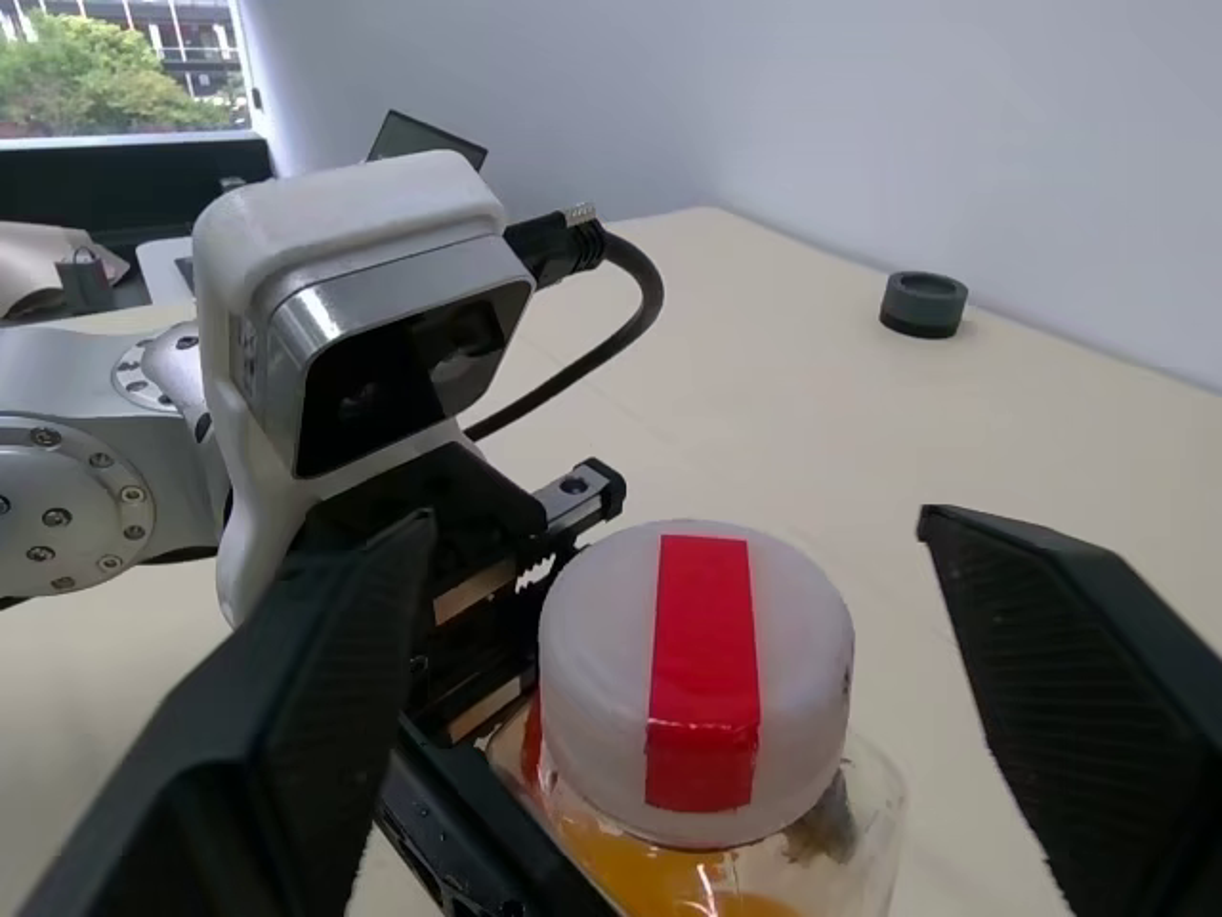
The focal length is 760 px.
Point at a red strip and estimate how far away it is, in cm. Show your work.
Position in the image: (701, 740)
Opposite edges: (651, 671), (756, 678)
Apparent size = √((756 − 651)² + (678 − 671)²) = 105 px
Physical size ≈ 1.2 cm
Distance = focal length × physical size / apparent size = 760 × 1.2 / 105 = 8.7 cm
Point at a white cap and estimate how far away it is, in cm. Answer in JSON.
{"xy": [697, 639], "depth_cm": 8.8}
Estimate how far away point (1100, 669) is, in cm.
6.8
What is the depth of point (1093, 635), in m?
0.069
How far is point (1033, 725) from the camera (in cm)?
7.7
